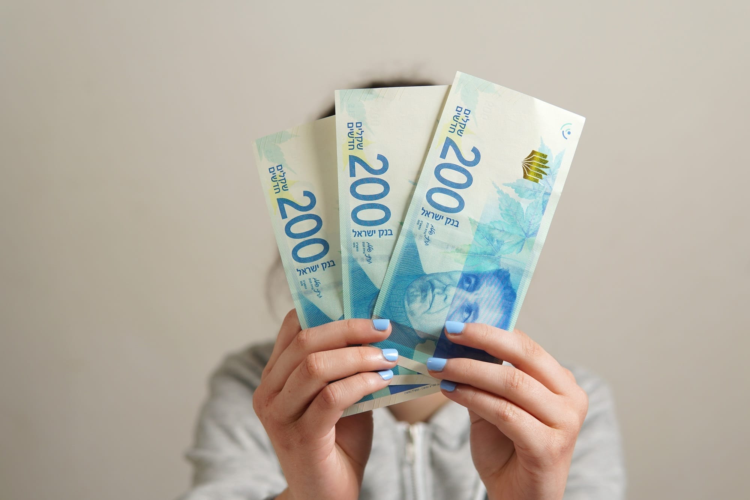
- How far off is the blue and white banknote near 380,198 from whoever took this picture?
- 297 mm.
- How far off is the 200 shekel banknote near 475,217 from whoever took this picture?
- 294 mm.
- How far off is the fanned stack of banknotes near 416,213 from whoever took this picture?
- 293 mm.
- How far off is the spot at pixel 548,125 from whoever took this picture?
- 289 mm.
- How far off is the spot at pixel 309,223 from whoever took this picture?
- 303 mm.
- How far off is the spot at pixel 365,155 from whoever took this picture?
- 293 mm.
